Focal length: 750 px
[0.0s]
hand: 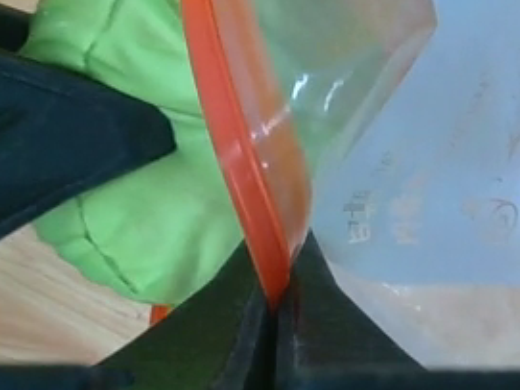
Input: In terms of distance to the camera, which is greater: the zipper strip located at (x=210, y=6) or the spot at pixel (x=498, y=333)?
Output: the spot at pixel (x=498, y=333)
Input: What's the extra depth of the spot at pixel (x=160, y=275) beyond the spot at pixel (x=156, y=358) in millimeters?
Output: 97 millimeters
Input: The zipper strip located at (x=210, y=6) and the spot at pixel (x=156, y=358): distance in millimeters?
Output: 57 millimeters
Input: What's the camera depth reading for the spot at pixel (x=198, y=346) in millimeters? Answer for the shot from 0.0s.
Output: 87 millimeters
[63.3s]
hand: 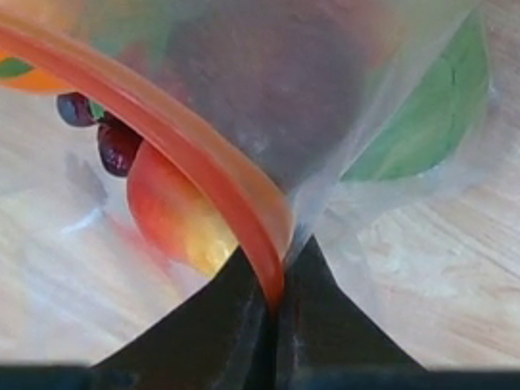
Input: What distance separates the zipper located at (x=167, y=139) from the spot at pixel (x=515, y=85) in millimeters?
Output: 258 millimeters
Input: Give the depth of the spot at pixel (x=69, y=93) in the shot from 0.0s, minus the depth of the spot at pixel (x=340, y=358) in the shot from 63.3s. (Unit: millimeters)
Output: 83 millimeters
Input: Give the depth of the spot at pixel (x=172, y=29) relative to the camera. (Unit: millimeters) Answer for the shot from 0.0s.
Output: 163 millimeters
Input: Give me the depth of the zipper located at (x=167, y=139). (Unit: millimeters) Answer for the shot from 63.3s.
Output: 98 millimeters
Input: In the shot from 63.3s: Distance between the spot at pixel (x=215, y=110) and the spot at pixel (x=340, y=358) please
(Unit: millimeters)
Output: 43 millimeters
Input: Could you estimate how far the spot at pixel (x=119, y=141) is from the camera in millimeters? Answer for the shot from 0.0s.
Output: 172 millimeters
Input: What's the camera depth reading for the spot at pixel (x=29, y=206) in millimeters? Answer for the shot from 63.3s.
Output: 407 millimeters
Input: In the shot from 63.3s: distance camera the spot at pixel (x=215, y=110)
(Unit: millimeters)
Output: 109 millimeters
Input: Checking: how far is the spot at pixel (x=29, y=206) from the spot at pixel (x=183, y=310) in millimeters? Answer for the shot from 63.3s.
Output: 327 millimeters
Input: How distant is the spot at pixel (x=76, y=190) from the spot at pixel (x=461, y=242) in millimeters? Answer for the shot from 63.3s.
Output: 198 millimeters
